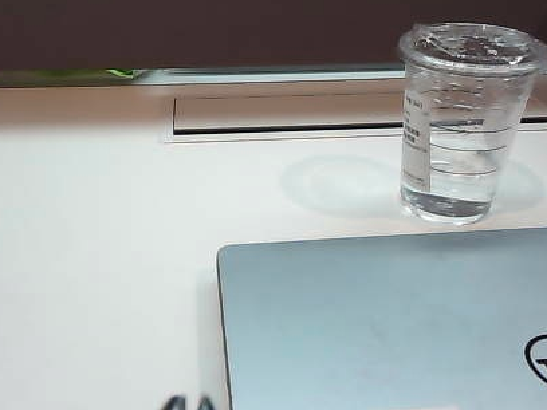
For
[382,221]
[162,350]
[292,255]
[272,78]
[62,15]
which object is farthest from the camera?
[272,78]

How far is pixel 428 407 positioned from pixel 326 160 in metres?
0.278

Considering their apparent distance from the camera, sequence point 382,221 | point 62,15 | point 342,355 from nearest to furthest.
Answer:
point 342,355
point 382,221
point 62,15

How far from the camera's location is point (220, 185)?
1.562 ft

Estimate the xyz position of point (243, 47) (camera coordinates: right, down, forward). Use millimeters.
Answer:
(-33, -173, 659)

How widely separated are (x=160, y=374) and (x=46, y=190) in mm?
216

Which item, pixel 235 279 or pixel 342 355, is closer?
pixel 342 355

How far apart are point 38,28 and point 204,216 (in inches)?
13.04

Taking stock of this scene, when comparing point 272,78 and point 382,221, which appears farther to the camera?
point 272,78

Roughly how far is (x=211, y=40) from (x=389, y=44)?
19.8cm

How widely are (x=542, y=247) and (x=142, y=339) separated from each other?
24.3 centimetres

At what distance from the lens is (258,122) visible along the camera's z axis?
0.583 m

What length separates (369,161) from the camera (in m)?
0.520

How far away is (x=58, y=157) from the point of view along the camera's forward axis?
0.510m

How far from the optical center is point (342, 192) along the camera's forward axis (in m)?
0.473

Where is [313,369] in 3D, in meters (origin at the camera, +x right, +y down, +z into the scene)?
(0.018, 0.076, 0.287)

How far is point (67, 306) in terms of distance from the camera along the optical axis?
13.76 inches

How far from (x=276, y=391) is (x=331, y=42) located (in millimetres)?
476

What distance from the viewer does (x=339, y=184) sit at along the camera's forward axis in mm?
484

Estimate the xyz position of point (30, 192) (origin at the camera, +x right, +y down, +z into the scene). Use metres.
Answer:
(-0.186, -0.010, 0.459)

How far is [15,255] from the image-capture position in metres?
0.390

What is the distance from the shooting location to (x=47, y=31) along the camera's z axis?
62.5 cm

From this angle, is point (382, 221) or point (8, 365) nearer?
point (8, 365)
